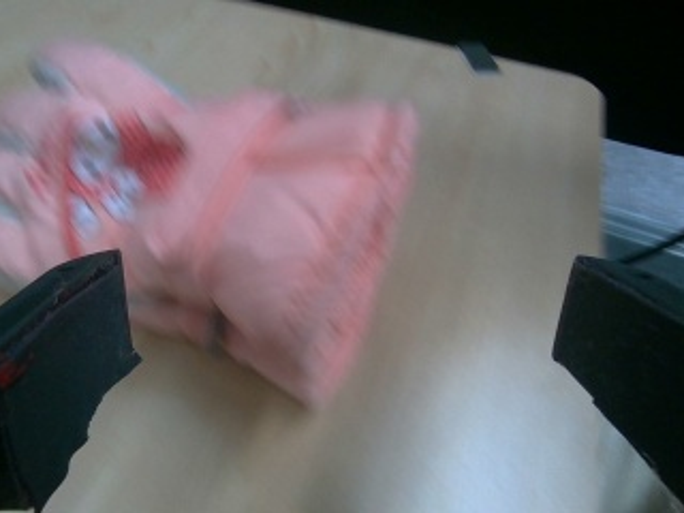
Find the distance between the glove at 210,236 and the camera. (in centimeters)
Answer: 15.7 cm
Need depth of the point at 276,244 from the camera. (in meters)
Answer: 0.151 m
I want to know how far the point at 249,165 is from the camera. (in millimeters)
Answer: 173 mm
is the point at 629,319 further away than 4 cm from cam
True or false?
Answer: true
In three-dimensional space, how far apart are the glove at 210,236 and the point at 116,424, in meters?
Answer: 0.084 m
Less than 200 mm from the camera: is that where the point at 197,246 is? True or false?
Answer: true
